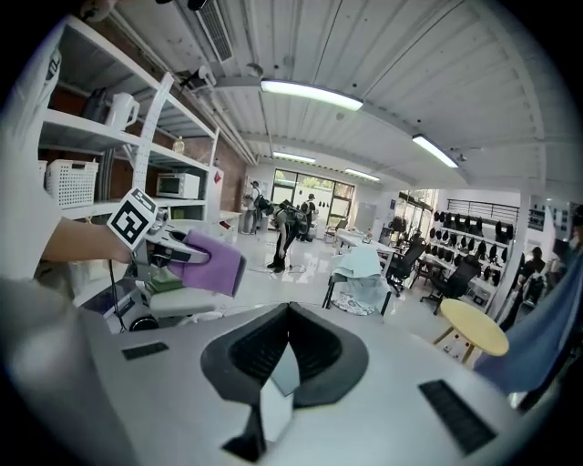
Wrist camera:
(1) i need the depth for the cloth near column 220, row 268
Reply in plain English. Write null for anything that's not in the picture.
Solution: The cloth near column 220, row 268 lies at roughly 26 cm from the camera.
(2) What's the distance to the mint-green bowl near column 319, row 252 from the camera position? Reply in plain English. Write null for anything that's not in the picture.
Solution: null
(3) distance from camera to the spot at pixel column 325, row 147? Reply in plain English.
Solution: Relative to the camera, the spot at pixel column 325, row 147 sits at a depth of 322 cm.
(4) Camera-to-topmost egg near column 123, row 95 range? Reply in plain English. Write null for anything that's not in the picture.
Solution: null
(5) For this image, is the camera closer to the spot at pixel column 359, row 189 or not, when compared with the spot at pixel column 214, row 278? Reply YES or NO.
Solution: NO.
